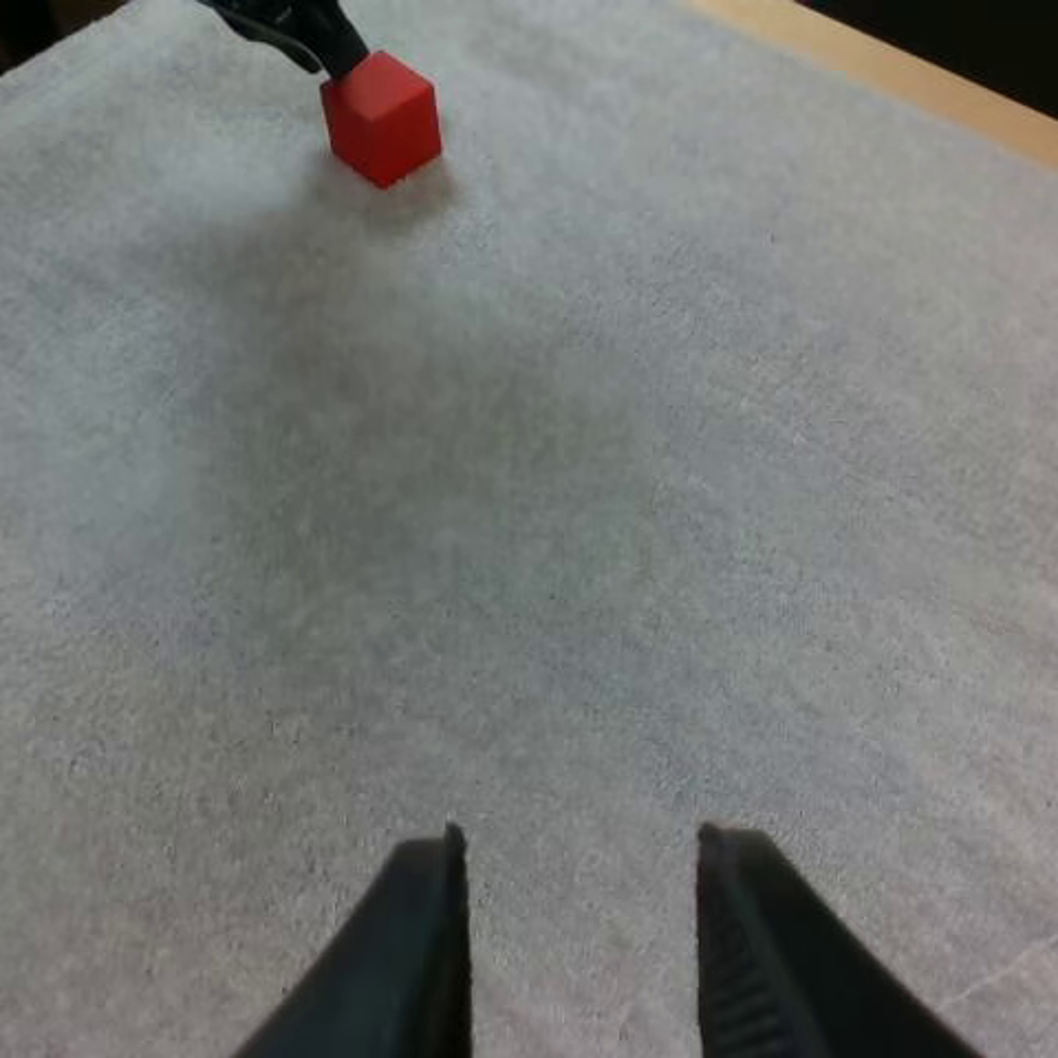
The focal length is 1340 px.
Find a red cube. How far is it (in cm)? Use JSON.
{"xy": [384, 122], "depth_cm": 62.8}
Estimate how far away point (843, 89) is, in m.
0.673
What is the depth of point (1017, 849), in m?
0.433
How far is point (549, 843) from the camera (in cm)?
44.6
